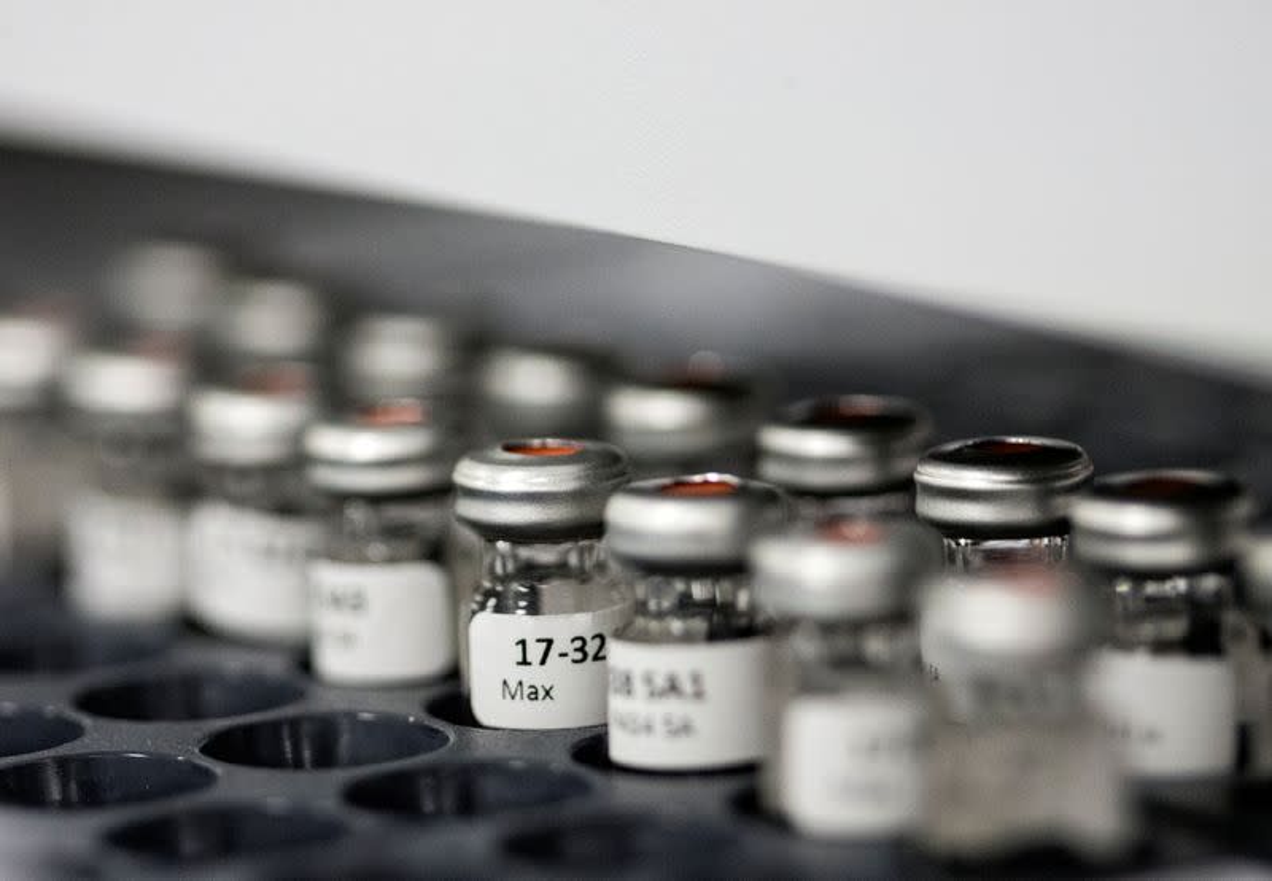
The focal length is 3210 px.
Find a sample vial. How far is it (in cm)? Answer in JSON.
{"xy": [846, 673], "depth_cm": 19.4}
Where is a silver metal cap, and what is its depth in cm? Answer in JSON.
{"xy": [843, 568], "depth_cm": 19.0}
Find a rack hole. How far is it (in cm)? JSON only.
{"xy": [323, 741], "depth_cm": 23.1}
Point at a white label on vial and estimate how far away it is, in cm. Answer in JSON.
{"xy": [687, 703], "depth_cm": 20.6}
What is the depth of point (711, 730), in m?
0.21
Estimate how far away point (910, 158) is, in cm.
19.7
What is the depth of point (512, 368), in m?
0.30
